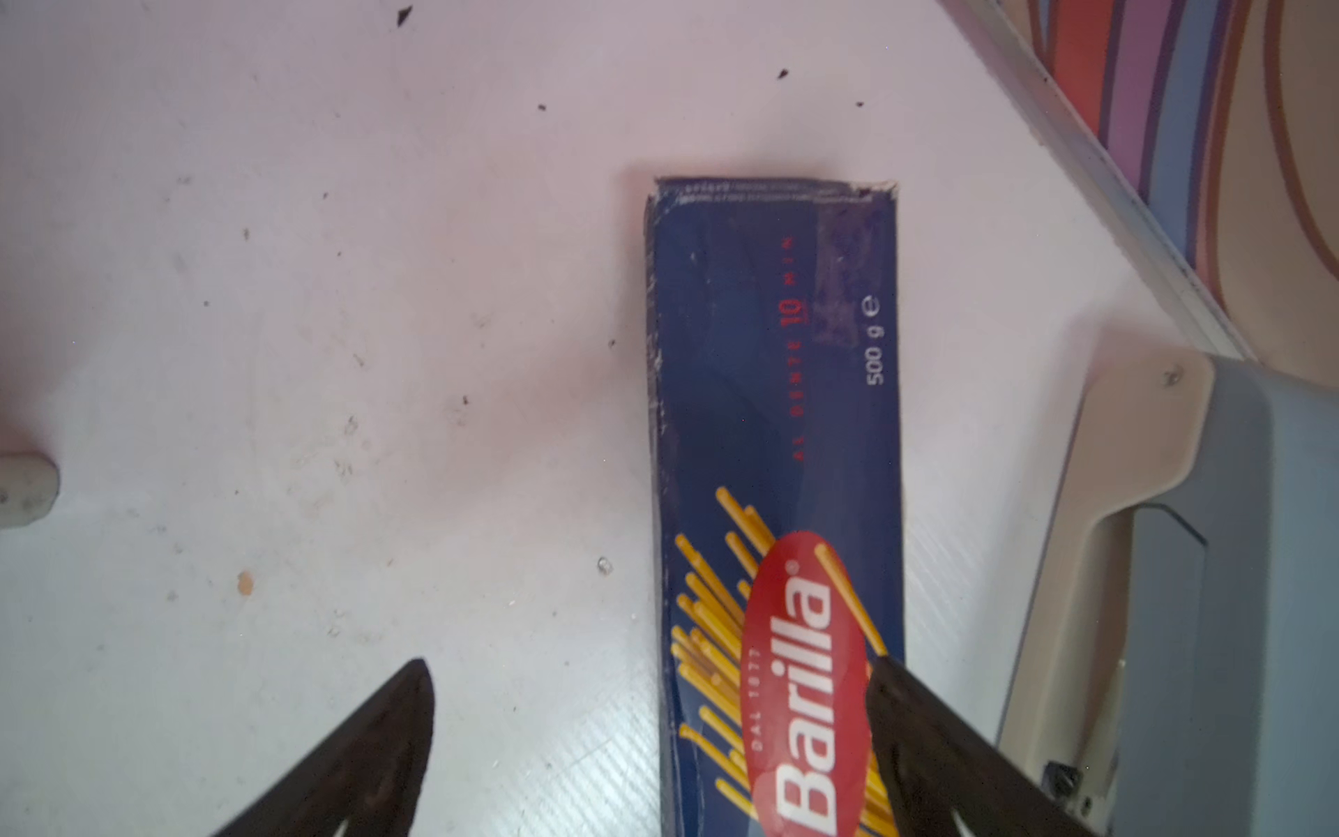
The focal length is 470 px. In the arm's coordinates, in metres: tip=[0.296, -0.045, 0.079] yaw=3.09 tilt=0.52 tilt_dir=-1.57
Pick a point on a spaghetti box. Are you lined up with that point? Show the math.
Spaghetti box: pixel (769, 257)
Going straight down, the gripper lands at: (643, 582)
Error right in the picture ≈ 0.035 m
Error up in the picture ≈ 0.093 m
Picture right, in the arm's axes = (cos(yaw), sin(yaw)) = (cos(3.09), sin(3.09)) = (-0.999, 0.052)
Picture up, in the arm's axes = (-sin(yaw), cos(yaw)) = (-0.052, -0.999)
Move = error right * picture right + error up * picture up = 0.035 * (-0.999, 0.052) + 0.093 * (-0.052, -0.999) = (-0.040, -0.091) m
Goal = tip + move = (0.296, -0.045) + (-0.040, -0.091) = (0.256, -0.136) m
Distance to move = sqrt((-0.040)^2 + (-0.091)^2) = 0.099 m
Lined up (within 0.02 m)? 0.099 >= 0.02, so no
